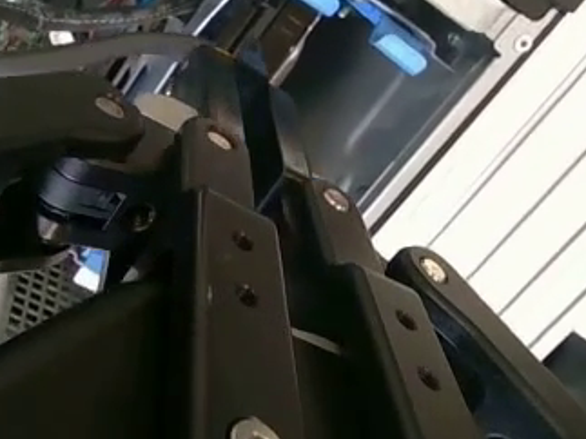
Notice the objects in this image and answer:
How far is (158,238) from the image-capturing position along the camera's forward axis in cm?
10.2

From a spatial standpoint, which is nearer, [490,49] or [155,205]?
[155,205]

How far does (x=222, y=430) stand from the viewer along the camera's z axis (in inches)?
2.71

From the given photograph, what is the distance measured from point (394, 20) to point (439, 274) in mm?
97

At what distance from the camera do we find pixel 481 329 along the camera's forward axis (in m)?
0.118

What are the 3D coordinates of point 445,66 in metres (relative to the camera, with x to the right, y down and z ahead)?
(0.043, -0.044, 0.209)

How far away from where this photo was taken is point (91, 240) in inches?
4.36

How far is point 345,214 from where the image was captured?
0.430 feet

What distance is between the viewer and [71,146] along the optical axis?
101 millimetres

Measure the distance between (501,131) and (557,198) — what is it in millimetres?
63

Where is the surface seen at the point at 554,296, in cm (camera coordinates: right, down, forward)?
(16.5, 4.7, 48.8)

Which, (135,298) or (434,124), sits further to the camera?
(434,124)

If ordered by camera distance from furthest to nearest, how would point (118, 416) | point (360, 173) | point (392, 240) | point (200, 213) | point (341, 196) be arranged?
point (392, 240) > point (360, 173) > point (341, 196) > point (200, 213) > point (118, 416)

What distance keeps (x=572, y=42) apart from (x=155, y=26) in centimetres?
25.9

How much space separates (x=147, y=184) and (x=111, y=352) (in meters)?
0.037

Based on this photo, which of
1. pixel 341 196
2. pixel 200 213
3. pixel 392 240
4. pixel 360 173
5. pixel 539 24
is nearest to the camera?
pixel 200 213

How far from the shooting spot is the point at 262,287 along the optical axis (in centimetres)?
9.0

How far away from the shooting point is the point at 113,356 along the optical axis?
7.9 centimetres

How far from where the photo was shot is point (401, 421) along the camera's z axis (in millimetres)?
85

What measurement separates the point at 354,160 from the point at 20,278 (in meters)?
0.149

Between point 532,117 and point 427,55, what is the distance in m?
0.226

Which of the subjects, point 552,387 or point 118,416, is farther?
point 552,387

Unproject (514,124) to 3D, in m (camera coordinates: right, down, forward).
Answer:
(0.121, -0.053, 0.407)
